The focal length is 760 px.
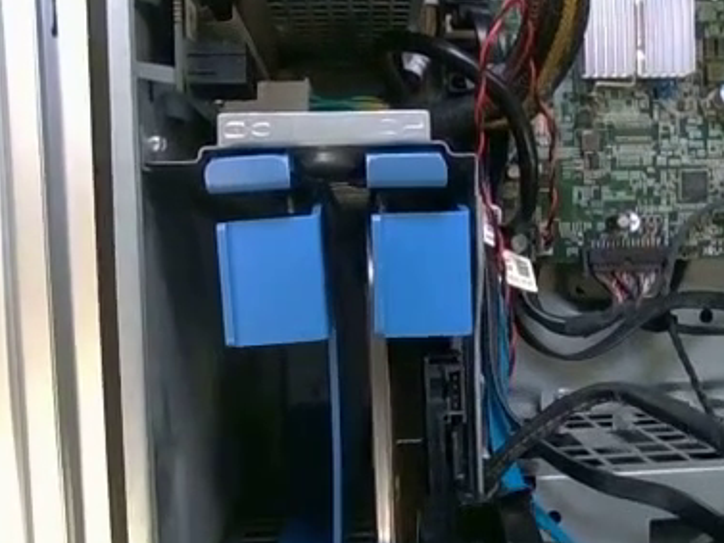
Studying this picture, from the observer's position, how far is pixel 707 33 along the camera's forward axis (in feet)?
0.977

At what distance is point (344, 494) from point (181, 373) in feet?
0.170

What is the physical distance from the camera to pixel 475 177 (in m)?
0.161

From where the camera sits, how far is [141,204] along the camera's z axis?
0.151 metres

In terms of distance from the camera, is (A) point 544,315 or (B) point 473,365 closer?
(B) point 473,365

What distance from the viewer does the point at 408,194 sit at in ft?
0.532

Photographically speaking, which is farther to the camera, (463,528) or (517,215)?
(517,215)

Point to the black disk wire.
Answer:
(450, 428)

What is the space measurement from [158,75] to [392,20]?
0.116 meters

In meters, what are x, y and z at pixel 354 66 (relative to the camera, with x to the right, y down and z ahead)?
(-0.003, -0.079, 0.297)

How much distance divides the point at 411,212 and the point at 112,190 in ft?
0.196

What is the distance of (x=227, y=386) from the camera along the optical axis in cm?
23.6

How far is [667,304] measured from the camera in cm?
29.5

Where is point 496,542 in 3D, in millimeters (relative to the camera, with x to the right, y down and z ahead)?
(24, 47, 130)

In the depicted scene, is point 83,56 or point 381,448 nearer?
point 381,448

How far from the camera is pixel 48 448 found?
310 mm

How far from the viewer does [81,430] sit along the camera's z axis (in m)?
0.310

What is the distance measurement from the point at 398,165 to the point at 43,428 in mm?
221
